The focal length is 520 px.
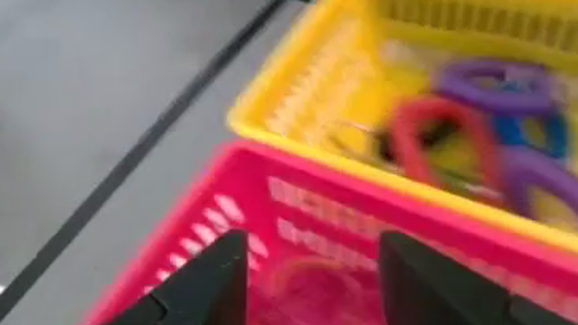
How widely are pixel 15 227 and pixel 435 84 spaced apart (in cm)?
165.8

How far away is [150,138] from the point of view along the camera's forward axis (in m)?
1.685

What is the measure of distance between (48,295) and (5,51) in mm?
1335

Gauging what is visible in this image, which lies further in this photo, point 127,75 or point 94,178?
point 127,75

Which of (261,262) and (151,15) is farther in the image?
(151,15)

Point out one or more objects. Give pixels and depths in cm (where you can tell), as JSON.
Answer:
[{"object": "yellow plastic basket", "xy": [504, 84]}, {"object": "red plastic basket", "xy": [297, 306], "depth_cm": 20.5}]

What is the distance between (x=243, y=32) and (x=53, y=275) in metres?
1.072

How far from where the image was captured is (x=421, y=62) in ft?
0.849

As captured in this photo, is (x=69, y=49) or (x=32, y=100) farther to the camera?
(x=69, y=49)

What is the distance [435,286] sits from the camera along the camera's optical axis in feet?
0.256

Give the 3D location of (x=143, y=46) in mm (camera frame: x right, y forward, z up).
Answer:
(-574, 2009, 457)

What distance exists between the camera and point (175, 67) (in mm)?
1885

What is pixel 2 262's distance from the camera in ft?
4.911

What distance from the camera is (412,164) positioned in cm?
20.8

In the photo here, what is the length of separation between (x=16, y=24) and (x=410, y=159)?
2587mm

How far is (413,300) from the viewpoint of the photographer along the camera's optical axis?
3.38 inches

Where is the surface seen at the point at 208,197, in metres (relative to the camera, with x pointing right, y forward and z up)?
(-0.030, 0.189, -0.013)

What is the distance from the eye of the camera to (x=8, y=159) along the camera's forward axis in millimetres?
1777
